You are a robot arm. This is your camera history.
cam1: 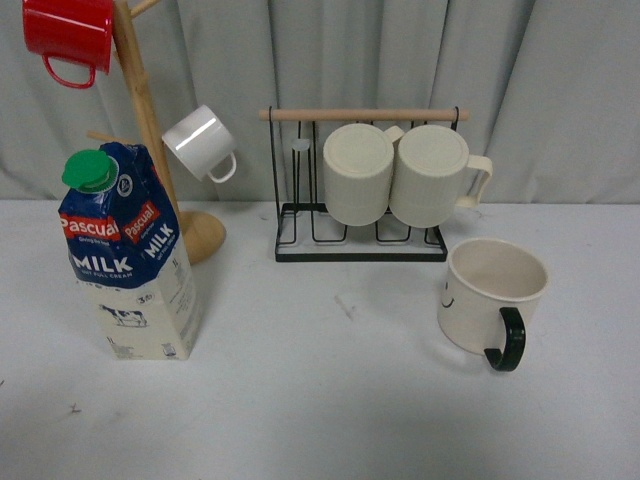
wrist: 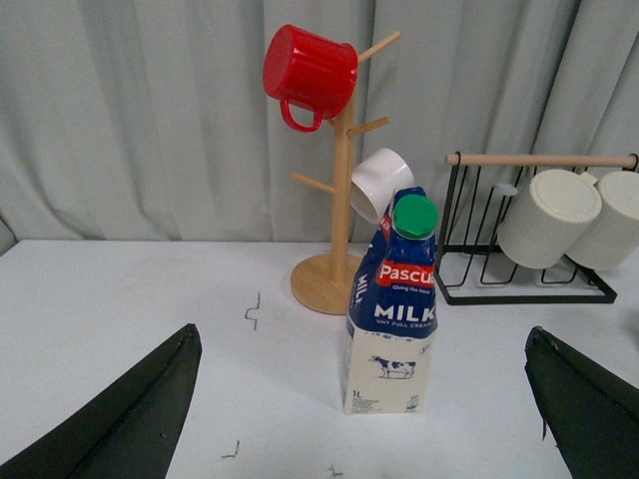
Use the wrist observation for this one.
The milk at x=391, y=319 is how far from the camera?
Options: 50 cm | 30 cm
30 cm
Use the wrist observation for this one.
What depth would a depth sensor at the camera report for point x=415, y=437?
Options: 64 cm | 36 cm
36 cm
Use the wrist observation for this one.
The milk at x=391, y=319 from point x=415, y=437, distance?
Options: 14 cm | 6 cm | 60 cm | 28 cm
14 cm
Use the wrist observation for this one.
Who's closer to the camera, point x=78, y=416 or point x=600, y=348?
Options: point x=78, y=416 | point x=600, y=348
point x=78, y=416
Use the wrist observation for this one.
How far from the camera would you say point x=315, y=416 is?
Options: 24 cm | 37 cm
37 cm
